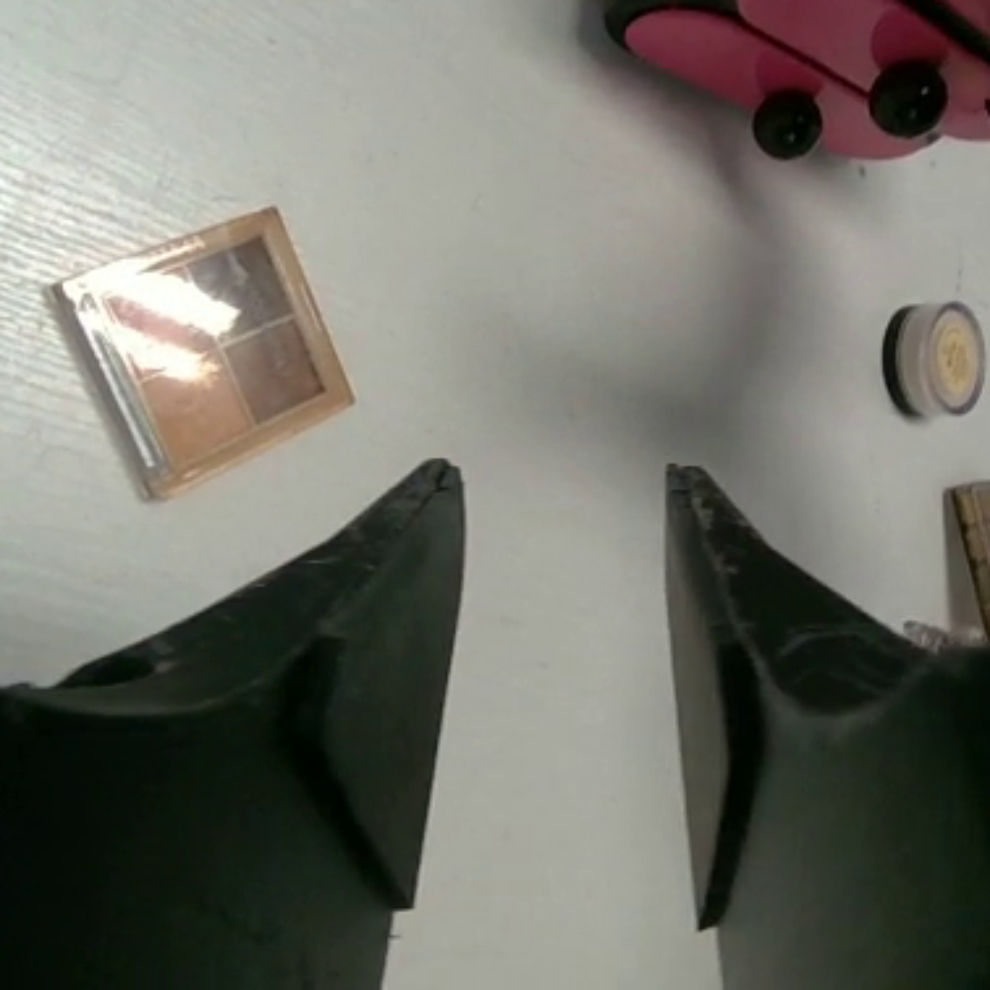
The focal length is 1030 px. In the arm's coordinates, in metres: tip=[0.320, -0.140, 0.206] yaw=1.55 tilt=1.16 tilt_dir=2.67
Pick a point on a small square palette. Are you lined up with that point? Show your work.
Small square palette: pixel (213, 360)
Where the gripper would land if it went straight down: (96, 473)
Error right in the picture ≈ 0.030 m
Error up in the picture ≈ 0.034 m
Picture right, in the arm's axes = (cos(yaw), sin(yaw)) = (cos(1.55), sin(1.55)) = (0.021, 1.000)
Picture up, in the arm's axes = (-sin(yaw), cos(yaw)) = (-1.000, 0.021)
Move = error right × picture right + error up × picture up = 0.030 × (0.021, 1.000) + 0.034 × (-1.000, 0.021) = (-0.033, 0.031) m
Target = tip + move = (0.320, -0.140) + (-0.033, 0.031) = (0.287, -0.109) m
Length of the move = √((-0.033)² + 0.031²) = 0.045 m
Lined up (within 0.02 m)? 0.045 ≥ 0.02, so no
